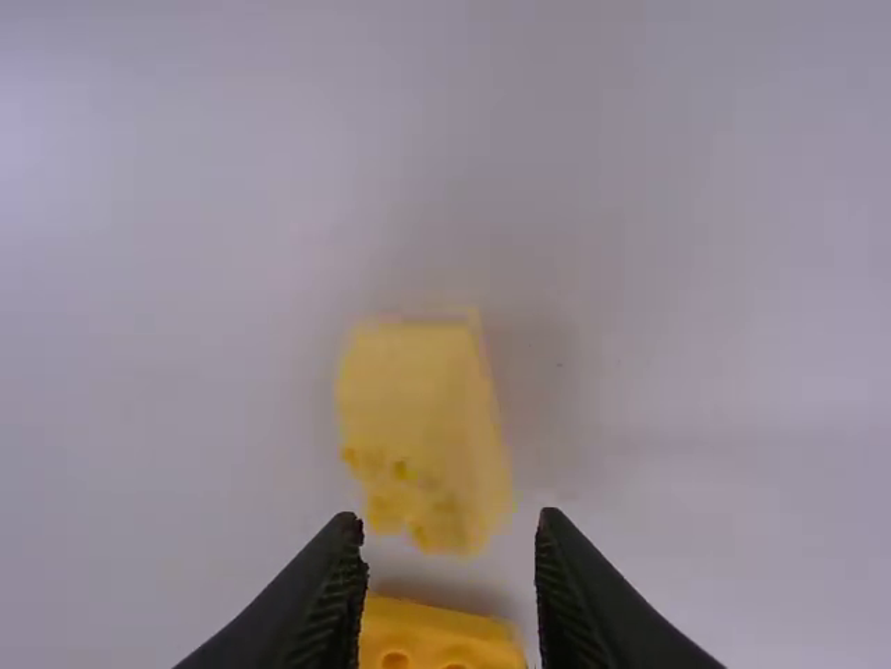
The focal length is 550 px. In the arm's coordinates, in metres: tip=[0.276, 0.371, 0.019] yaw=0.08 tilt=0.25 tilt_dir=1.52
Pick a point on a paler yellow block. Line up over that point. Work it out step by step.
Paler yellow block: at (425, 452)
Going straight down, the gripper lands at: (447, 474)
Offset right in the picture ≈ -0.005 m
Offset up in the picture ≈ 0.004 m
Picture right, in the arm's axes = (cos(yaw), sin(yaw)) = (cos(0.08), sin(0.08)) = (0.997, 0.080)
Picture up, in the arm's axes = (-sin(yaw), cos(yaw)) = (-0.080, 0.997)
Move = offset right * picture right + offset up * picture up = -0.005 * (0.997, 0.080) + 0.004 * (-0.080, 0.997) = (-0.005, 0.004) m
Goal = tip + move = (0.276, 0.371) + (-0.005, 0.004) = (0.271, 0.375) m
Length of the move = sqrt((-0.005)^2 + 0.004^2) = 0.006 m
Lined up already (within 0.02 m)? 0.006 < 0.02, so yes
